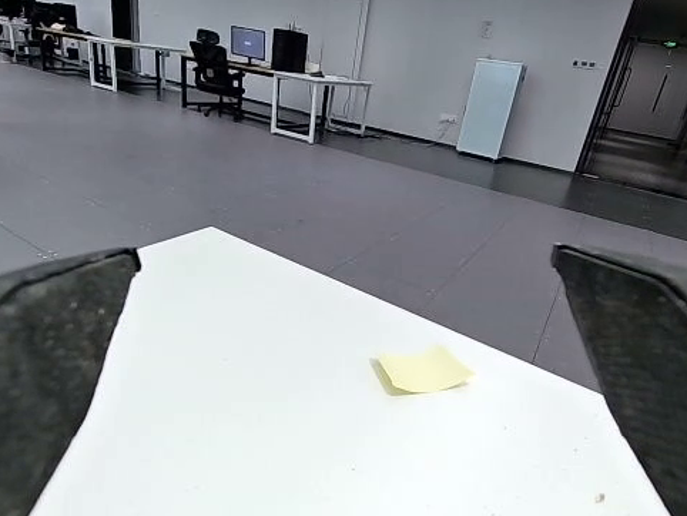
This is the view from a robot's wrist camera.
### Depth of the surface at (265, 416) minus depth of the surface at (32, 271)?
The surface at (265, 416) sits 0.284 meters further back.

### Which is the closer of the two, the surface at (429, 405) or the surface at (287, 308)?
the surface at (429, 405)

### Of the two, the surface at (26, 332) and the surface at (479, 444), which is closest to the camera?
The surface at (26, 332) is nearer the lens.

